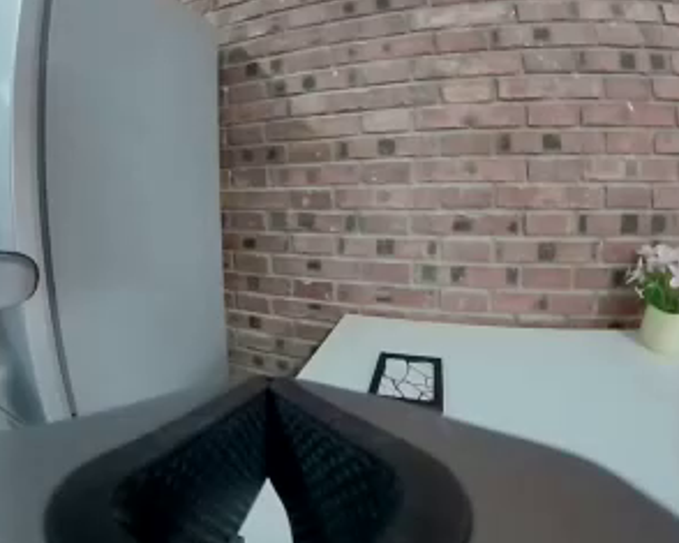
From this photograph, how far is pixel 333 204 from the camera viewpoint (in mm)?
833

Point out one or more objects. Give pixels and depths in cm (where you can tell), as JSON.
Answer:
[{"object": "small flower pot", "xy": [663, 324]}, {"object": "brick wall", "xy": [546, 42], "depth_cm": 61.9}]

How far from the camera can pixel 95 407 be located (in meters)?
0.501

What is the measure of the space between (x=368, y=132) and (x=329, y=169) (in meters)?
0.128

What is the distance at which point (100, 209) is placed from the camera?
0.473 meters

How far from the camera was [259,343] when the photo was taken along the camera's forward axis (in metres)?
0.989

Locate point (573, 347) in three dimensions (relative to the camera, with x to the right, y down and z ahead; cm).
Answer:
(47.0, 16.3, 66.4)

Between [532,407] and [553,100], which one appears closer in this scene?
[532,407]

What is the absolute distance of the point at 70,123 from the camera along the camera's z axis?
38.5 centimetres

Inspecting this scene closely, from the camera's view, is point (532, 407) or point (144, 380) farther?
point (144, 380)

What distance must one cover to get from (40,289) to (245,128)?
642 millimetres

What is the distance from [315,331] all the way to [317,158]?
44.9 centimetres

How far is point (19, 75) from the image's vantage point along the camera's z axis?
281 millimetres

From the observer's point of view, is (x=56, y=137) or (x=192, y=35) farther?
(x=192, y=35)

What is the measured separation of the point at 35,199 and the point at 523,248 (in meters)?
0.902

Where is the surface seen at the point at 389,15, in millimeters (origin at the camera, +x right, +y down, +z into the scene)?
(137, -580, 678)

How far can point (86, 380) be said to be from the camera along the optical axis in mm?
479

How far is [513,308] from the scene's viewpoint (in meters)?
0.786
